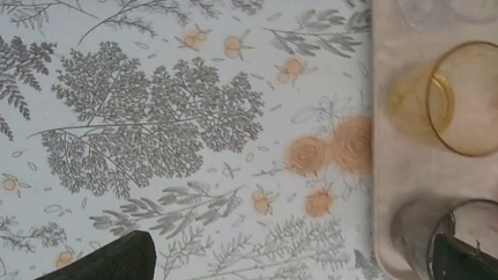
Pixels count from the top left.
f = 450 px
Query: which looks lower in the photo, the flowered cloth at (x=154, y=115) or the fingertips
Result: In the photo, the fingertips appear lower than the flowered cloth at (x=154, y=115).
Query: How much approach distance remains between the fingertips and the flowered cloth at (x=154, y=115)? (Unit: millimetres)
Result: The flowered cloth at (x=154, y=115) is 164 mm ahead.
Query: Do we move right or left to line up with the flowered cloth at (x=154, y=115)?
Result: Pretty sure it's left.
